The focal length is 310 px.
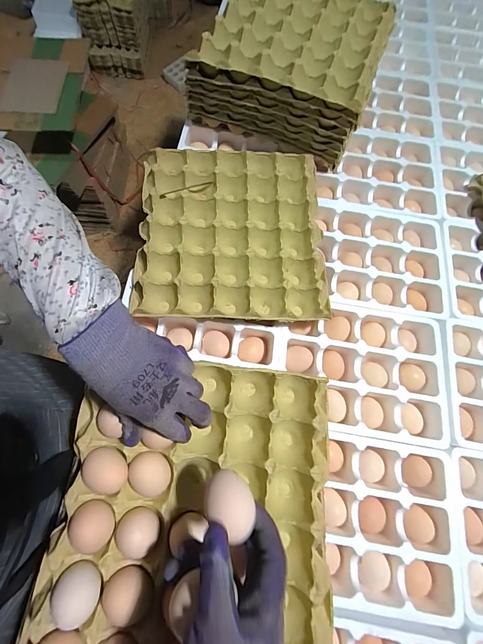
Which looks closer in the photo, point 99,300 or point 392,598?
point 99,300

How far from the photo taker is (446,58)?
683 mm

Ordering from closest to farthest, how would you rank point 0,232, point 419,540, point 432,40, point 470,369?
point 0,232, point 419,540, point 470,369, point 432,40

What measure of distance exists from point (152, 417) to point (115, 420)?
0.077 meters

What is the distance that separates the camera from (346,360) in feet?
1.627

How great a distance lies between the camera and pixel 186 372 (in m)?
0.305

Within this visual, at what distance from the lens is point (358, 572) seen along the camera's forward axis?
44.5 cm

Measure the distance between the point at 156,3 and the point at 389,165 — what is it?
169.3 cm

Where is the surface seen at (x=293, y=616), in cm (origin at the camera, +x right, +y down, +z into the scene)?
(4.8, 28.5, 34.0)

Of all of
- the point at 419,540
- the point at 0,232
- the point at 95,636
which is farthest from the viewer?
the point at 419,540

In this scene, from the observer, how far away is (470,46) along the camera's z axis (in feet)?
2.306

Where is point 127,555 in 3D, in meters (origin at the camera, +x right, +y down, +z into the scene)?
(-0.109, 0.215, 0.305)

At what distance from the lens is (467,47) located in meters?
0.703

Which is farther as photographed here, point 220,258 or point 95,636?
point 220,258

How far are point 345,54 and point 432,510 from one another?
67.5 centimetres

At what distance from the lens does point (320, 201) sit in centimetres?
53.9

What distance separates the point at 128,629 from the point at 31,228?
14.49 inches

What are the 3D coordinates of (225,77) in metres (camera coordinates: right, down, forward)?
(-0.026, -0.374, 0.436)

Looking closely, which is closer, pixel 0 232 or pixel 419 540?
pixel 0 232

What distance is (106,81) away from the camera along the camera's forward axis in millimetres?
1426

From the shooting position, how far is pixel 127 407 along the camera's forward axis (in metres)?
0.268

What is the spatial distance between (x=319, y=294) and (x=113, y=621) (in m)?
0.410

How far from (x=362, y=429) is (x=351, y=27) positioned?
626mm
